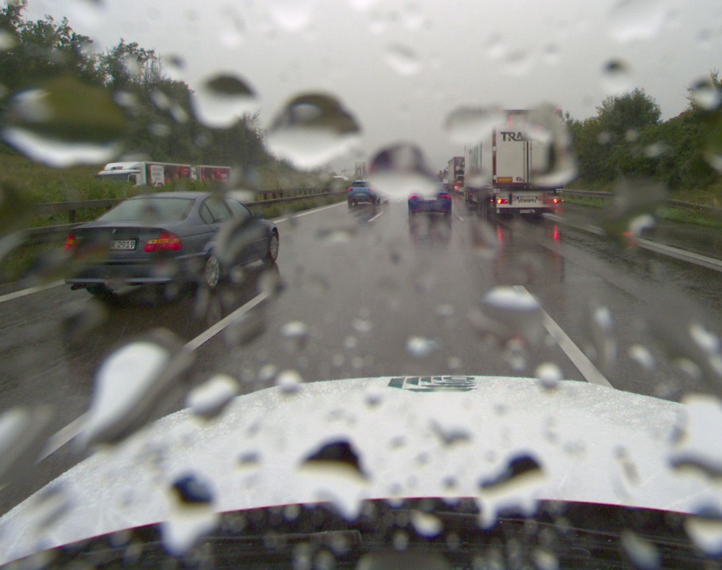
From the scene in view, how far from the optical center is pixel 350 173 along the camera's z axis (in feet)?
209

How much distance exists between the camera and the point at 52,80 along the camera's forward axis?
267ft

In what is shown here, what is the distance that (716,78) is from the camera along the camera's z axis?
22683 mm

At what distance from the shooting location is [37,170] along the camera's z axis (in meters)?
51.4

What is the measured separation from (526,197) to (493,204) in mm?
1238

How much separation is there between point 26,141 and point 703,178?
7199 centimetres

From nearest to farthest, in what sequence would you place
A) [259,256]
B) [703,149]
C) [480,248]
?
[259,256]
[480,248]
[703,149]

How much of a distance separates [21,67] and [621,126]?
69423mm

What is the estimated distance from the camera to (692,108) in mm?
23351

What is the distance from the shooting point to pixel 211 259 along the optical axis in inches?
292

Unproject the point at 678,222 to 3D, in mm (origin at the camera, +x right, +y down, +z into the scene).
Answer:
(11127, -2053, 17317)

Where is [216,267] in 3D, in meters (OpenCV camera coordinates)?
(-1.76, -0.26, 7.00)

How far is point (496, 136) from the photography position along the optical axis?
722 inches

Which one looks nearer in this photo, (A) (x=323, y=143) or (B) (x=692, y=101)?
(B) (x=692, y=101)

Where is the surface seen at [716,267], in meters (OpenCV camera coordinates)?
(5.85, -0.24, 8.19)

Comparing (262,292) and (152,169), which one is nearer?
(262,292)

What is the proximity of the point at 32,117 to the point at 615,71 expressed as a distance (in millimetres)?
73758

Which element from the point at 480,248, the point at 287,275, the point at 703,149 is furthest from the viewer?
the point at 703,149

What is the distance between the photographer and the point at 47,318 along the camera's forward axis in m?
6.82

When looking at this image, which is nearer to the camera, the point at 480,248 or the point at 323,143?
the point at 480,248

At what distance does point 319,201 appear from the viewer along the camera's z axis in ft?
107

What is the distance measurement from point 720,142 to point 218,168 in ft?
138

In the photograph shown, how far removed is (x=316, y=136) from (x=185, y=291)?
58.4m
